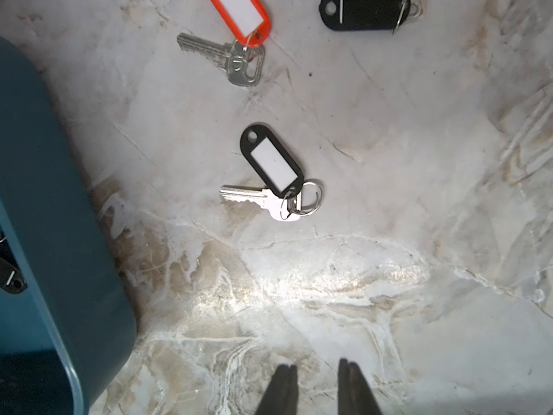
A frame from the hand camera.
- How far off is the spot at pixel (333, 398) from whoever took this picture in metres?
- 0.230 m
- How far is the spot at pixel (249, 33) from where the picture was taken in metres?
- 0.184 m
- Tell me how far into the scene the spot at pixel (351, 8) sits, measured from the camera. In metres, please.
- 0.168 m
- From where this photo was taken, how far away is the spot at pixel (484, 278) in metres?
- 0.187 m
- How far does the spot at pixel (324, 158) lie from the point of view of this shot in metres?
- 0.193 m
